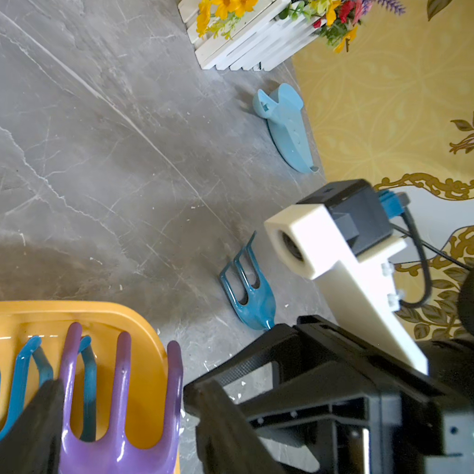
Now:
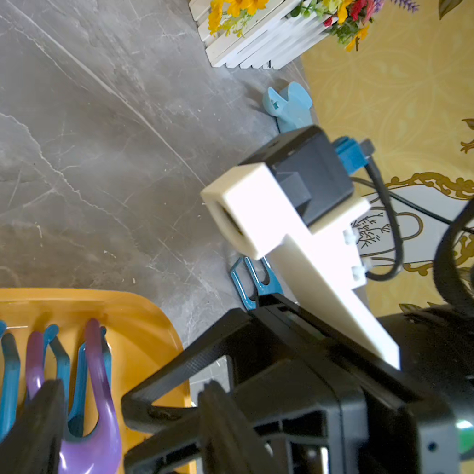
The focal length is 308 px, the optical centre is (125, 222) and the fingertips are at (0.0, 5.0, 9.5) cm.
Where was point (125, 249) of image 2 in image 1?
[112, 256]
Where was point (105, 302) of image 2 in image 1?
[91, 312]
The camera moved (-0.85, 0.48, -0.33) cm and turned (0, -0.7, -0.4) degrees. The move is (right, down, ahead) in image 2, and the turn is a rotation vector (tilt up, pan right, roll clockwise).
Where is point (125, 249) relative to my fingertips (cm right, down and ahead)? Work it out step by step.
Same point in image 1: (112, 256)
Lens distortion: small
With the camera's turn undone = (112, 256) rotated by (0, 0.7, 0.4) degrees = (116, 256)
Disparity in x = 116 - 125 = -9 px, too small to triangulate
Estimated depth ≈ 26.8 cm
Right of the camera = (x - centre x) * depth / focal length = (125 - 125) * 26.8 / 308 = 0.0 cm
Down from the camera = (y - centre y) * depth / focal length = (249 - 222) * 26.8 / 308 = 2.3 cm
Offset = (right, down, depth) - fingertips = (0.0, 2.3, 26.8) - (0.0, 5.0, 9.5) = (0.0, -2.7, 17.3) cm
Is that point where the fingertips would close? no
